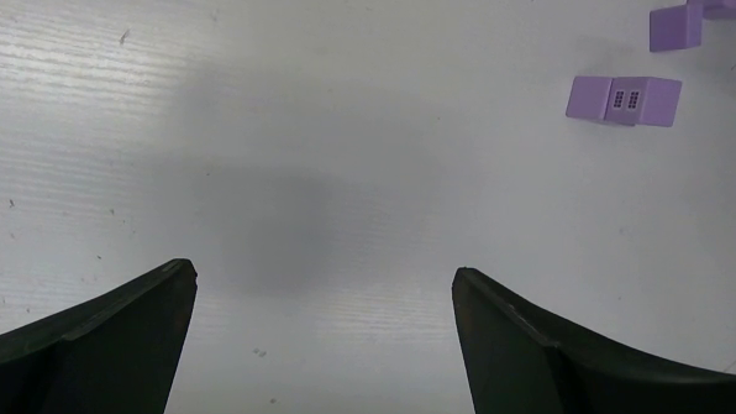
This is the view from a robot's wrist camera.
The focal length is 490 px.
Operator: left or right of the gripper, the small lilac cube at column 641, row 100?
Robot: Right, as far as I can tell.
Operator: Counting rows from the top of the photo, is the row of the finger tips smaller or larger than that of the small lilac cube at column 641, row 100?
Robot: The row number is larger for the finger tips.
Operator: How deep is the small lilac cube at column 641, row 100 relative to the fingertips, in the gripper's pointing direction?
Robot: 17.3 cm.
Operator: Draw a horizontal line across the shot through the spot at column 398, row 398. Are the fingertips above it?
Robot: Yes.
